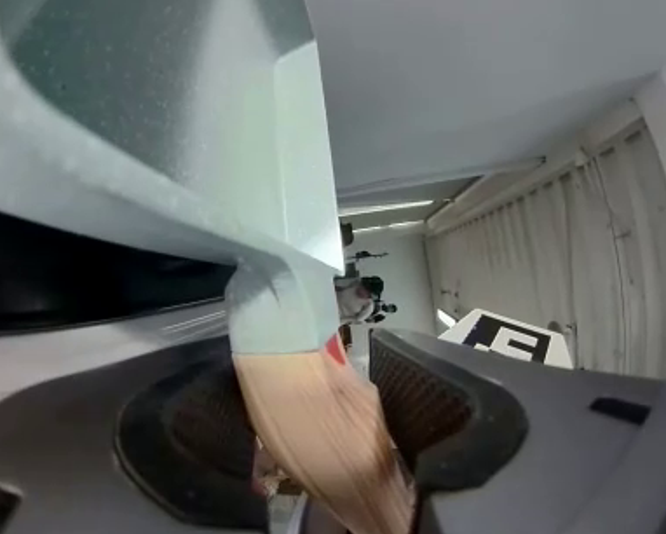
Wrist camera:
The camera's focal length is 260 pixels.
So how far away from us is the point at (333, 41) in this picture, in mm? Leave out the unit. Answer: 495
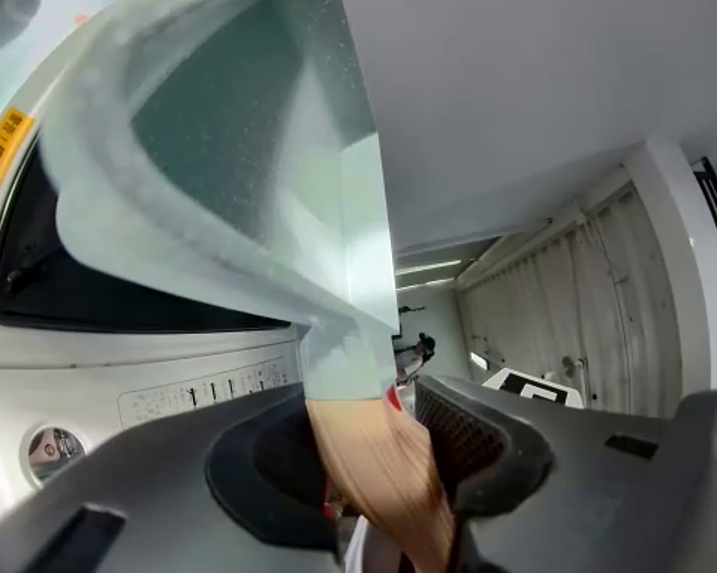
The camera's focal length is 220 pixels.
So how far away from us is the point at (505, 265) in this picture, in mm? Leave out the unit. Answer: 2690
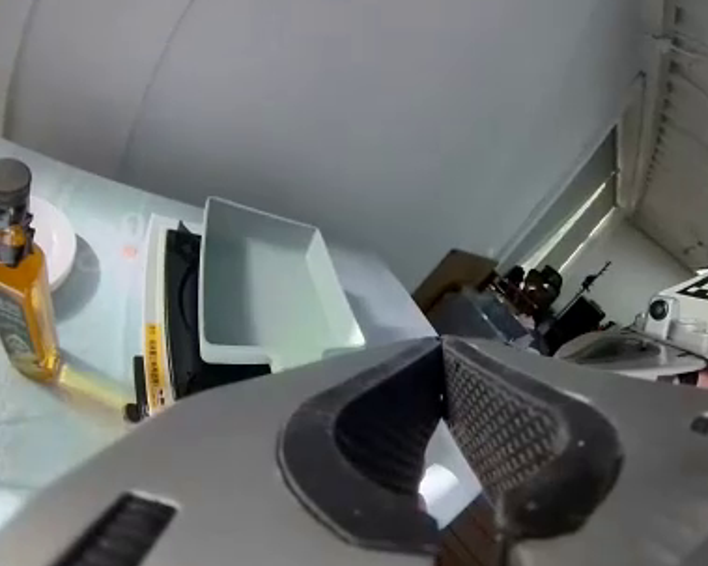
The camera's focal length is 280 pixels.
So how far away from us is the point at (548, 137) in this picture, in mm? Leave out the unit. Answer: 971
